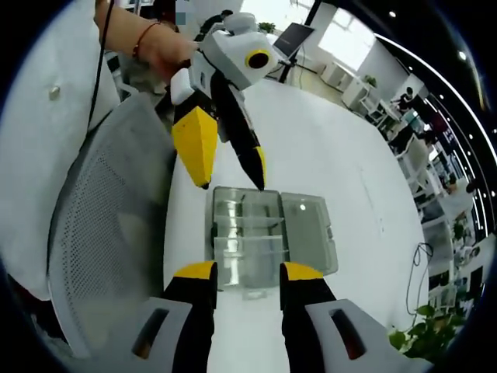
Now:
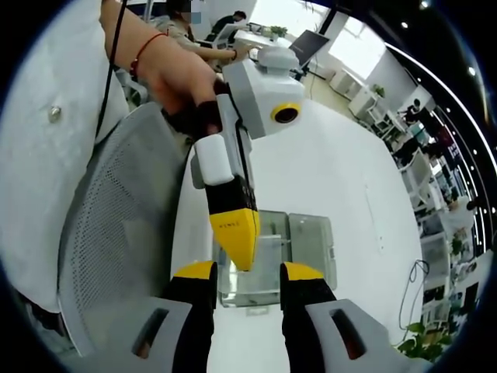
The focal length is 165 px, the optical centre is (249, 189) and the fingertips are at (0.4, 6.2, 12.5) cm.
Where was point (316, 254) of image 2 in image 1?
[313, 235]
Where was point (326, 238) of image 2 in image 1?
[323, 218]
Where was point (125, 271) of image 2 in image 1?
[117, 259]
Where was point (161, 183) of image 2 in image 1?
[153, 172]
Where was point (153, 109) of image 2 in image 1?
[144, 98]
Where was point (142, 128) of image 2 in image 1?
[133, 116]
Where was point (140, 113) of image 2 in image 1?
[131, 101]
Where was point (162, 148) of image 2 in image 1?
[153, 138]
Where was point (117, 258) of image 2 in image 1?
[110, 245]
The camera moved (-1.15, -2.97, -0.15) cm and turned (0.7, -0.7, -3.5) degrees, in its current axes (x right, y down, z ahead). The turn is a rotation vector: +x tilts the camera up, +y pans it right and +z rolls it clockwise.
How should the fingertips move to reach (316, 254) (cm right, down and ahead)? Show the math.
In image 1: (313, 235)
Lens distortion: too large to triangulate
Estimated depth ~ 29.7 cm
Right of the camera ~ 13.7 cm
Down from the camera ~ 13.1 cm
From the fingertips = (right, down, depth) - fingertips = (13.7, 13.1, 29.7) - (0.4, 6.2, 12.5) = (13.3, 6.9, 17.2) cm
Between the fingers? no
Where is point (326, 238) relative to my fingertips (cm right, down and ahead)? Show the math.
In image 1: (323, 218)
Lens distortion: too large to triangulate
Estimated depth ~ 31.8 cm
Right of the camera ~ 16.8 cm
Down from the camera ~ 10.5 cm
From the fingertips = (right, down, depth) - fingertips = (16.8, 10.5, 31.8) - (0.4, 6.2, 12.5) = (16.4, 4.3, 19.3) cm
Between the fingers? no
